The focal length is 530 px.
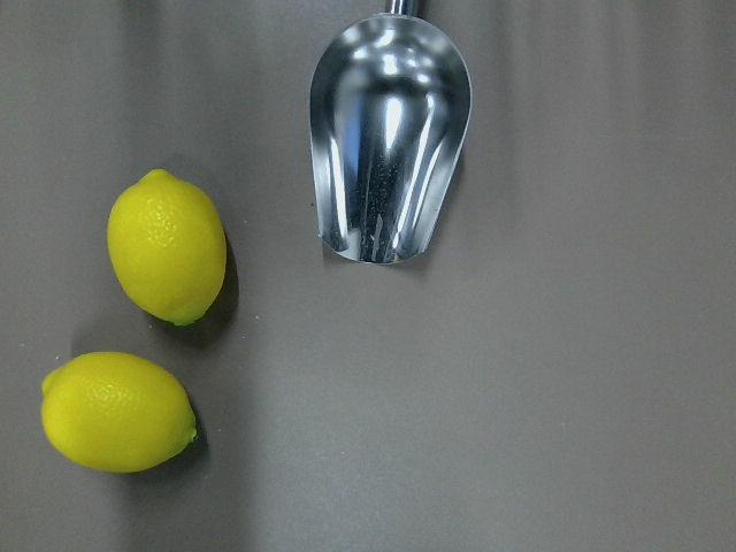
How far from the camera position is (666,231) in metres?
0.367

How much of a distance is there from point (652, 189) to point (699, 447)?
0.185 m

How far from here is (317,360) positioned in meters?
0.363

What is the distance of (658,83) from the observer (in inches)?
14.27

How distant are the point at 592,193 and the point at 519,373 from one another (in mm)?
133

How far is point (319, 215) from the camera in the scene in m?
0.348

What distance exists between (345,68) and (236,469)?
10.69 inches

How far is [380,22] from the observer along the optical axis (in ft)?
1.012

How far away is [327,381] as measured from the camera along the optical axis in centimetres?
36.3

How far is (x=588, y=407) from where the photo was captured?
0.370 m

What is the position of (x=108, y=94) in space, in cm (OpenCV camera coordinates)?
(-17.4, -12.0, 35.4)

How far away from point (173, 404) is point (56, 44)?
9.85 inches

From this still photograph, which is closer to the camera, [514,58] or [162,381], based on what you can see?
[162,381]

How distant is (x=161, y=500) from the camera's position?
363 mm

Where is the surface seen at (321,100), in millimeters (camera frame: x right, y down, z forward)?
(-29, -105, 322)

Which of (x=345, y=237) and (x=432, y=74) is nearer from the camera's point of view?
(x=432, y=74)
